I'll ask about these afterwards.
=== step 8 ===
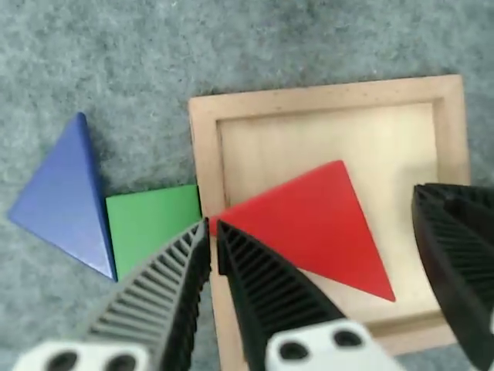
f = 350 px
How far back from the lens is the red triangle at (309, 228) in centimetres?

14.5 cm

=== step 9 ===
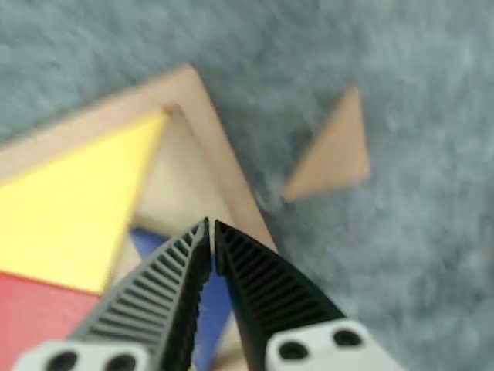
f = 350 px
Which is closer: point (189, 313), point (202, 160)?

Point (189, 313)

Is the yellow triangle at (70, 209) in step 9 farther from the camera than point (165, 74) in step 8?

Nope

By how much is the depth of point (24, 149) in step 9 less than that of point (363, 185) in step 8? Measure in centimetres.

4.8 cm

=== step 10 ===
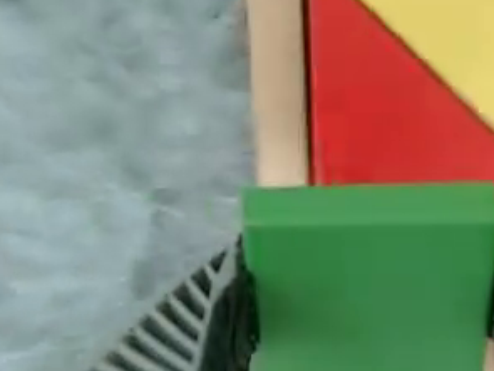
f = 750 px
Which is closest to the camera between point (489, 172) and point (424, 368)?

Point (424, 368)

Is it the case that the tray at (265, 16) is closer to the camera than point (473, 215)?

Nope

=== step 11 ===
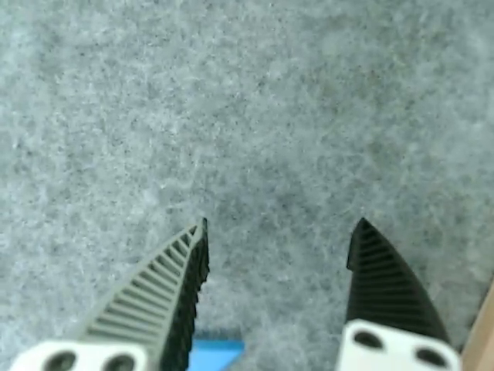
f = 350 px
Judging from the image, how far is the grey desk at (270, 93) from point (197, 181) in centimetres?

4.6 cm

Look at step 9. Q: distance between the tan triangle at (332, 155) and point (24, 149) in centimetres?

10.3 cm

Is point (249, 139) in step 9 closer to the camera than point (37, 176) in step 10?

Yep

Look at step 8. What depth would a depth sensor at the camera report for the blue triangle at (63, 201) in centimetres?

13.3 cm

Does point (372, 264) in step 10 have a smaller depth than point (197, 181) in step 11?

Yep

